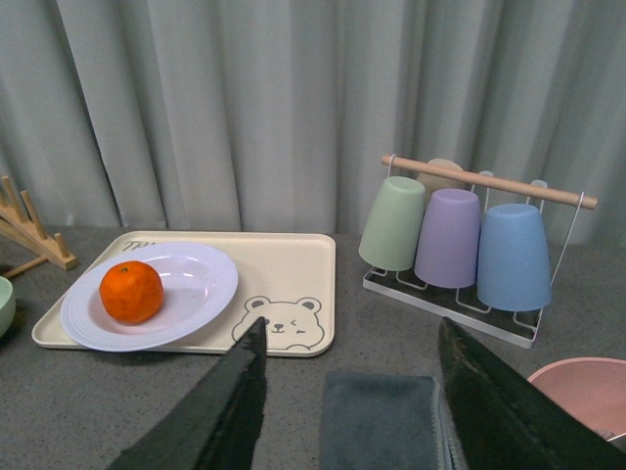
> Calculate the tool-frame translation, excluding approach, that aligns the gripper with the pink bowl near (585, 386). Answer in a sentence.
You'd move 22.5 cm right and 20.5 cm down.
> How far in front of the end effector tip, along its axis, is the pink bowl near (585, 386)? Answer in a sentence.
That'd be 14.9 cm.
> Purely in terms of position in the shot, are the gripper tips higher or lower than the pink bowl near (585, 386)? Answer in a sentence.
The gripper tips are higher in the shot.
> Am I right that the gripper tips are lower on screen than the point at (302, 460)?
No.
